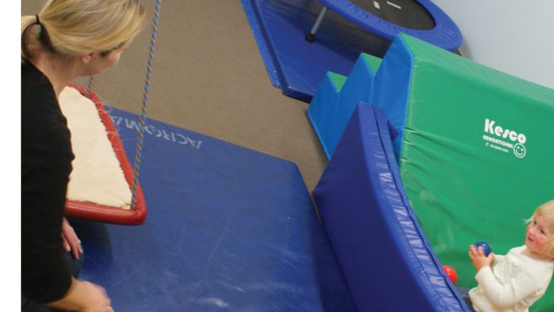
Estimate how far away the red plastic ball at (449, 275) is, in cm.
315.6
